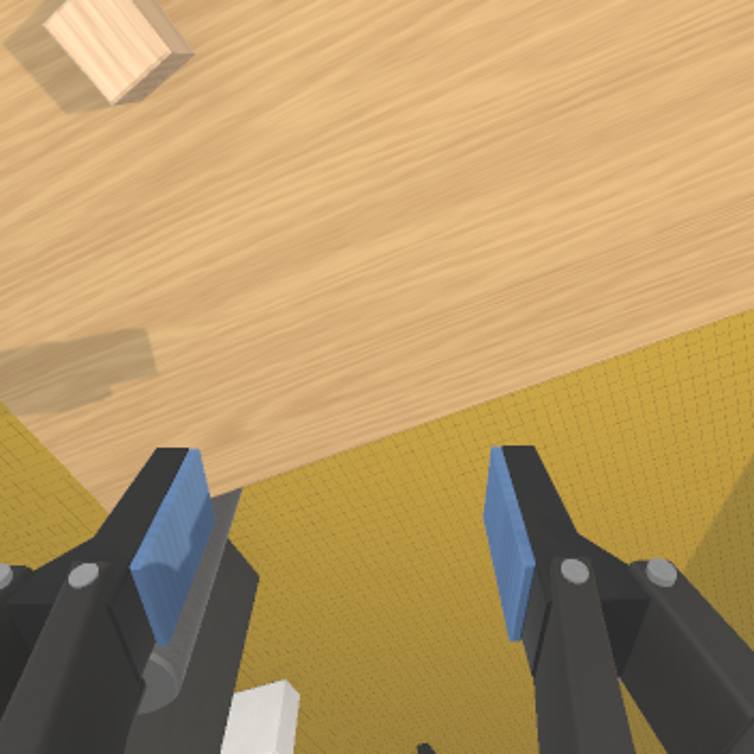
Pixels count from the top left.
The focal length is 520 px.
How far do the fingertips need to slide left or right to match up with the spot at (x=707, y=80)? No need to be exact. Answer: Measured sideways from the fingers, the position of the spot at (x=707, y=80) is 14cm right.
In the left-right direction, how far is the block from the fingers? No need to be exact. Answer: The lateral offset of the block from the gripper fingertips is 8cm left.
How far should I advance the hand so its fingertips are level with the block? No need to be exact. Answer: In the gripper's forward direction, the gap from the tips to the block measures 10cm.
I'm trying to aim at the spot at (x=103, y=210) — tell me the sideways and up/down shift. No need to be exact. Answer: Before approaching the spot at (x=103, y=210), the arm must first move 11cm left and 3cm up.
